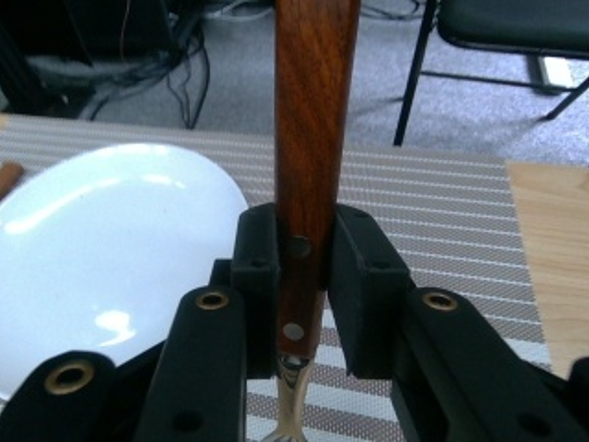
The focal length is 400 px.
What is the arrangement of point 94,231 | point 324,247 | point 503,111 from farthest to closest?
point 503,111 → point 94,231 → point 324,247

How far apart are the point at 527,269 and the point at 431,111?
1.082 m

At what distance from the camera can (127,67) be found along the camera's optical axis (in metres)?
1.466

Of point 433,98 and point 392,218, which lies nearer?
point 392,218

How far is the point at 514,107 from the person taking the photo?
124.6 cm

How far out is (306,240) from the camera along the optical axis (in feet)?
0.305

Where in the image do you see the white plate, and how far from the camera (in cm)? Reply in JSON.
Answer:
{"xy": [85, 256], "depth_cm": 27.0}

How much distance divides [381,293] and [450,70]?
146.1cm

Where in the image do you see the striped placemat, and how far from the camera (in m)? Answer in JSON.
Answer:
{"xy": [442, 221], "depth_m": 0.288}

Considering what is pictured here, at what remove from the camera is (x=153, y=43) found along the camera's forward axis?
1370 mm

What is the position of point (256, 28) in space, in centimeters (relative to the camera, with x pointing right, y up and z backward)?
(-15.8, 79.8, -164.5)

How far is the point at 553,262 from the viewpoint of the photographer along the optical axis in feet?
0.875

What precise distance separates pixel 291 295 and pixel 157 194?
0.233 metres

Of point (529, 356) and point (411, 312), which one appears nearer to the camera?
point (411, 312)

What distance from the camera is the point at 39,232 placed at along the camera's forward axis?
283 mm

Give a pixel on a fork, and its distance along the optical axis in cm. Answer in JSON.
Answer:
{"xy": [313, 139], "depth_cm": 8.2}

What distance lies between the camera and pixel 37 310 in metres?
0.245

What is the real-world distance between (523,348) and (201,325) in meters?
0.229

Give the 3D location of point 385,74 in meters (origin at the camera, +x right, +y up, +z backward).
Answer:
(0.311, 0.505, -1.404)

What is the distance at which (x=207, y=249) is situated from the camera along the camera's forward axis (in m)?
0.272
